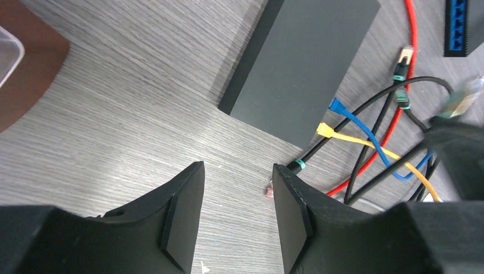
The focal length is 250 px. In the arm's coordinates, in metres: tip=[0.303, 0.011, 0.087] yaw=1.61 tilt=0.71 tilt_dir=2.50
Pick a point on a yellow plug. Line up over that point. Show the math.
Yellow plug: at (325, 131)
Where the gripper would land: (194, 131)
Error right in the picture ≈ 0.139 m
Error up in the picture ≈ -0.015 m
Picture right, in the arm's axes = (cos(yaw), sin(yaw)) = (cos(1.61), sin(1.61)) = (-0.039, 0.999)
Picture up, in the arm's axes = (-sin(yaw), cos(yaw)) = (-0.999, -0.039)
Move = error right × picture right + error up × picture up = 0.139 × (-0.039, 0.999) + (-0.015) × (-0.999, -0.039) = (0.010, 0.139) m
Target = tip + move = (0.303, 0.011) + (0.010, 0.139) = (0.313, 0.150) m
Length of the move = √(0.010² + 0.139²) = 0.139 m
Already lined up (within 0.02 m)? 0.139 ≥ 0.02, so no
